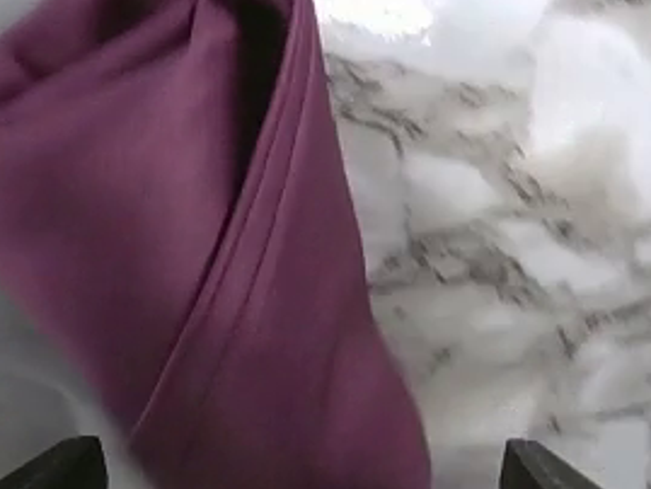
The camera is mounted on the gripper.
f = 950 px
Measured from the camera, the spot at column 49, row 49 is 129 millimeters away.
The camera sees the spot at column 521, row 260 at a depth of 191 millimeters.
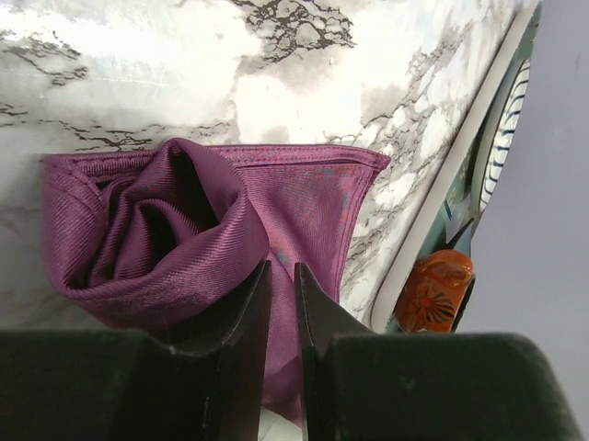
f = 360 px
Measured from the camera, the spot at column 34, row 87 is 75 millimeters away.
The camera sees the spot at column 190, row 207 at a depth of 112 millimeters.
